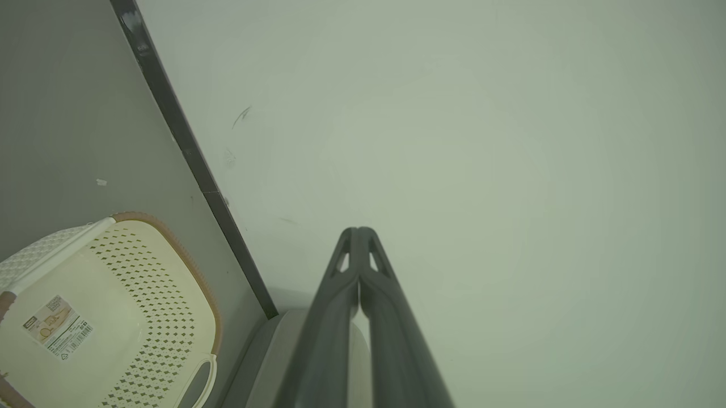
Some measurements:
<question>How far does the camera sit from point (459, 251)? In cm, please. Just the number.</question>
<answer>68.8</answer>
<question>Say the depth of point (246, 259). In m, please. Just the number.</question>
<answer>0.803</answer>
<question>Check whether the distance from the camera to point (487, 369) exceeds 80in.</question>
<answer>No</answer>
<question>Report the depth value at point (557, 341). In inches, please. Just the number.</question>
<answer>31.5</answer>
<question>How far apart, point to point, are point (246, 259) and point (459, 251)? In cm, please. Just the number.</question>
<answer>59.3</answer>
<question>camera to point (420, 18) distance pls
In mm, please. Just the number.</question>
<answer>444</answer>
